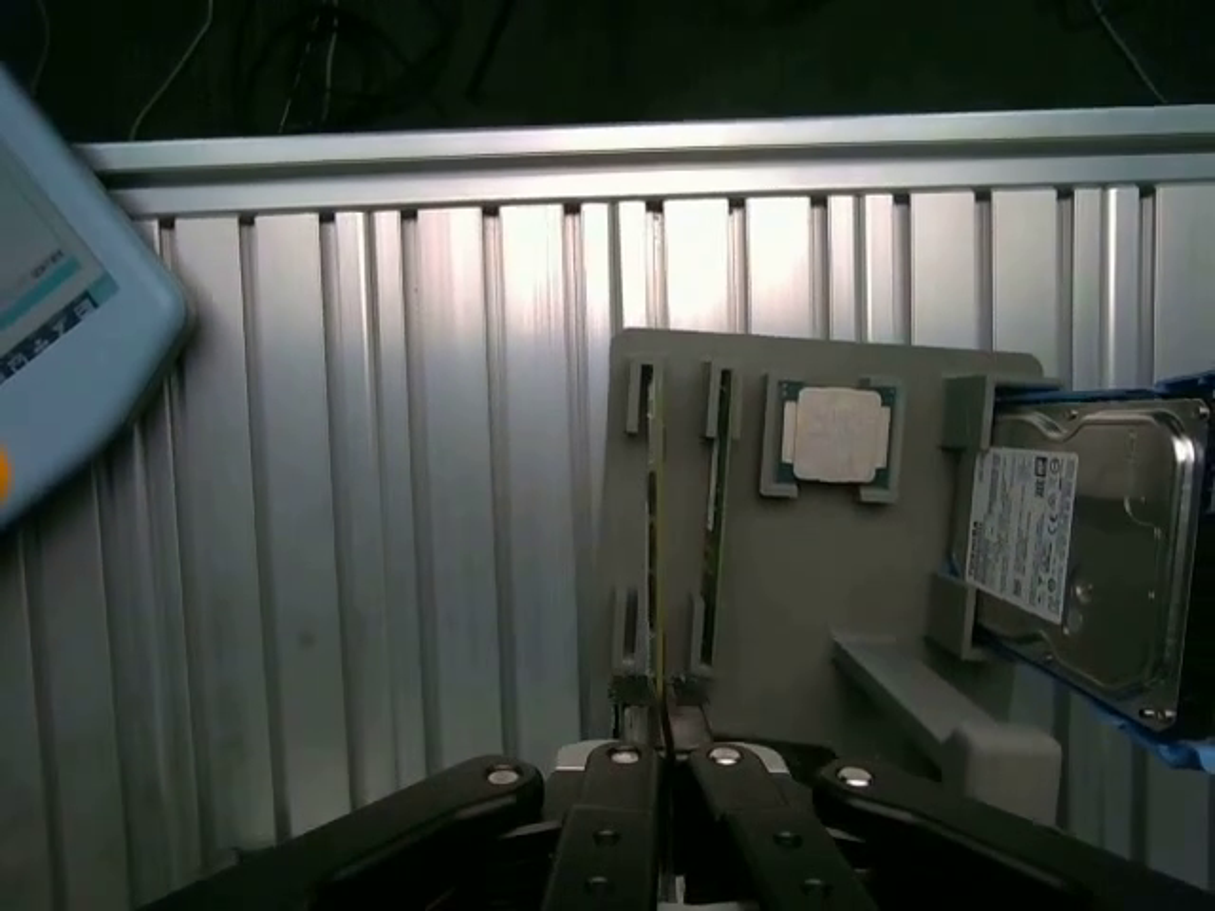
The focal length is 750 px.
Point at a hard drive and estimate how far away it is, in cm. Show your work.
Pixel: (1077, 536)
Endpoints: (1079, 401), (1086, 693)
Size in pixels = sqrt((1086 - 1079)^2 + (693 - 401)^2) = 292 px
Physical size ≈ 10.3 cm
Depth = focal length * physical size / size in pixels = 750 * 10.3 / 292 = 26.5 cm
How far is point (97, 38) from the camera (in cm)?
119.7
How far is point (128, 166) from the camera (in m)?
0.359
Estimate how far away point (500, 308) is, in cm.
36.7
